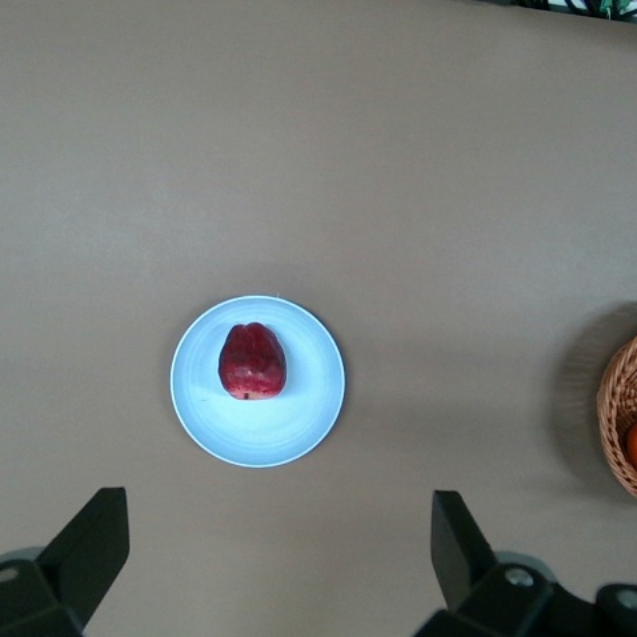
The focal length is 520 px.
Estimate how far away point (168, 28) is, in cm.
57.9
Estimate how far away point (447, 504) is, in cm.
13.9
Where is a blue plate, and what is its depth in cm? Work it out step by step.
Location: (271, 432)
Opposite edges: (171, 381), (344, 381)
Apparent size = 344 - 171 = 173 px
Real size ≈ 19.9 cm
Depth = focal length × real size / apparent size = 520 × 19.9 / 173 = 59.8 cm
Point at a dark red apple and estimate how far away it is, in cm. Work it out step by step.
Location: (252, 367)
Opposite edges: (252, 323), (252, 399)
Apparent size = 399 - 323 = 76 px
Real size ≈ 8.2 cm
Depth = focal length × real size / apparent size = 520 × 8.2 / 76 = 56.1 cm
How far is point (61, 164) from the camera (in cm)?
59.0
